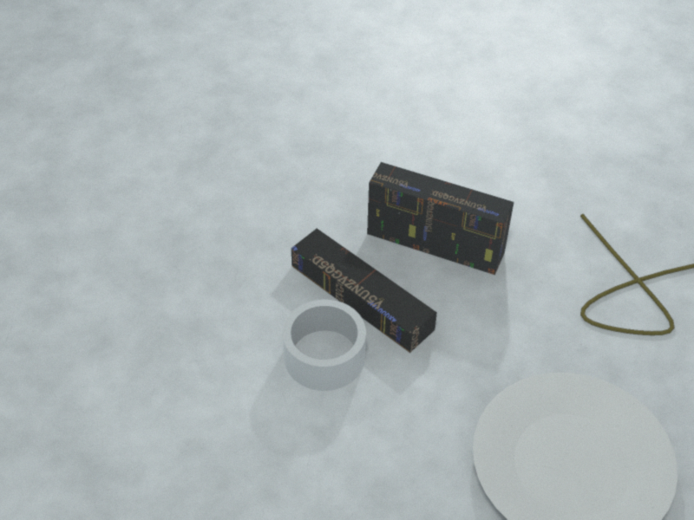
What's the z-distance of the box at column 438, row 217 from the camera?
Answer:
128.7 centimetres
Tell me the distance from the camera to the surface at column 487, row 217.
Answer:
125.4 centimetres
Tell me how far it is between the box at column 438, row 217 and the surface at column 395, row 298.
Answer:
11.7 centimetres
From where this photo was taken, how far away is the surface at column 593, row 449?
Answer:
115.6 centimetres
From the camera's point of view, is the surface at column 598, row 406 more than 69 centimetres away? True or false?
Answer:
true
Could you check if the surface at column 38, row 387 is closer to the camera than 300 centimetres? True or false?
Answer:
true
How far are the surface at column 487, row 217 and the surface at column 343, row 476 from each other?
Answer:
34.8 centimetres
